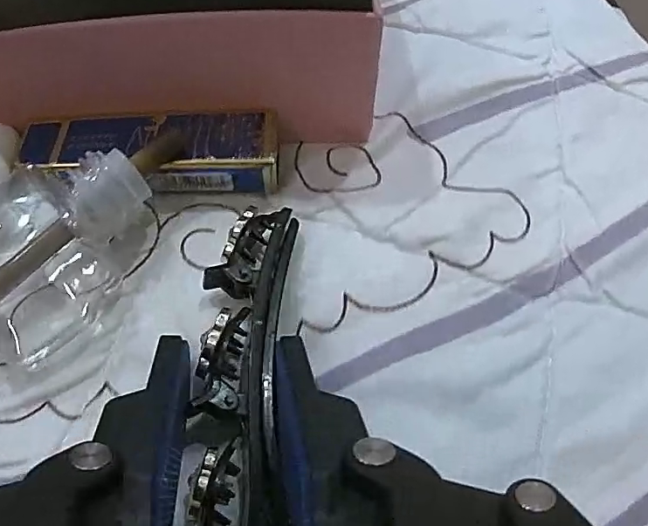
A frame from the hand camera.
Question: Estimate the camera's range to the black hair clip at (x=251, y=338).
Answer: Close to 0.115 m.

Question: Estimate the camera's range to the point at (x=144, y=43).
Answer: Close to 0.128 m.

Question: Estimate the camera's range to the point at (x=409, y=207).
Answer: Close to 0.151 m.

Question: Estimate the camera's range to the point at (x=372, y=336).
Answer: Close to 0.130 m.

Question: Estimate the camera's range to the point at (x=534, y=396).
Answer: Close to 0.123 m.

Question: Estimate the camera's range to the point at (x=507, y=406).
Answer: Close to 0.122 m.

Question: Identify whichever of the point at (x=149, y=476) and the point at (x=516, y=419) lies farther from the camera.
Answer: Probably the point at (x=516, y=419).

Question: Determine the distance from the point at (x=534, y=396) to the black hair clip at (x=251, y=338).
Answer: Just about 0.070 m.

